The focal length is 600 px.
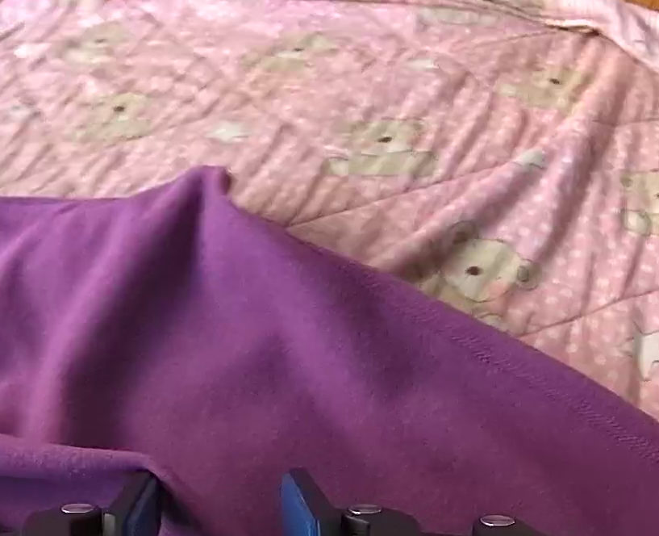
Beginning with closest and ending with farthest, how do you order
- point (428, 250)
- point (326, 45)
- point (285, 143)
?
point (428, 250), point (285, 143), point (326, 45)

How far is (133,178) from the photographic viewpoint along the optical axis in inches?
11.76

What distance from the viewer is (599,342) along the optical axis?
22.4 cm

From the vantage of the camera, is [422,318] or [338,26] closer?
[422,318]

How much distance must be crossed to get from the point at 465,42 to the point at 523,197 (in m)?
0.145

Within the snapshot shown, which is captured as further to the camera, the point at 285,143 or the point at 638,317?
the point at 285,143

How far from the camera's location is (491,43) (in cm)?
36.7

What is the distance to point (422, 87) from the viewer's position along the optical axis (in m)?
0.338

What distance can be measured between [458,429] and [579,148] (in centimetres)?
18.1

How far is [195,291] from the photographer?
21.5 cm

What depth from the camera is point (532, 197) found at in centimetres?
27.6

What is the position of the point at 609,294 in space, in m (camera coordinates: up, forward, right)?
(-0.007, 0.239, 0.121)

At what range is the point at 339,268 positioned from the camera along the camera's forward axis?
0.228 metres

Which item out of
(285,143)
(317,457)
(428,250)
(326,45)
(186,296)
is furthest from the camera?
(326,45)

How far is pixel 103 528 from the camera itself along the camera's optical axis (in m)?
0.087

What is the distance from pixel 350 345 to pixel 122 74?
0.268 metres

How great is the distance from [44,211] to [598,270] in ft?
0.858

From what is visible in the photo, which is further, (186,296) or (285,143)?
(285,143)

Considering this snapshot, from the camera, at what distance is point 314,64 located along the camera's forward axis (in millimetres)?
360

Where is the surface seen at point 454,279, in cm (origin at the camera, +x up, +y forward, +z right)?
(-0.4, 24.5, 5.2)

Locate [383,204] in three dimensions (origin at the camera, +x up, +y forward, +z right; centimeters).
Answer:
(2.9, 27.6, 2.5)

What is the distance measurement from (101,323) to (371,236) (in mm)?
121

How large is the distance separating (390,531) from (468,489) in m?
0.094
